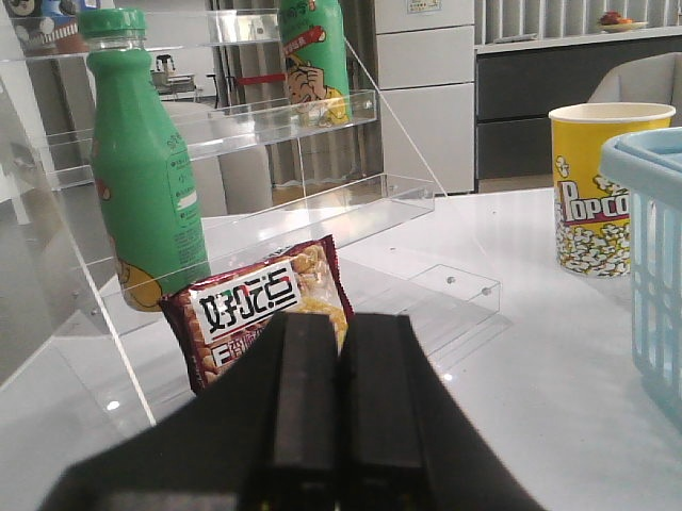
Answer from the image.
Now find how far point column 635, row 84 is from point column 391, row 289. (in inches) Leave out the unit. 53.3
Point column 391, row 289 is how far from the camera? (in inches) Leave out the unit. 24.0
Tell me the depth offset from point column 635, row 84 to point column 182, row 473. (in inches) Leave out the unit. -59.3
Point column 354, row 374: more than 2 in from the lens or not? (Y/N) Y.
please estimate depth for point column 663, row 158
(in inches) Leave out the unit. 12.5
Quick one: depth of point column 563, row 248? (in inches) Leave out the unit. 23.8
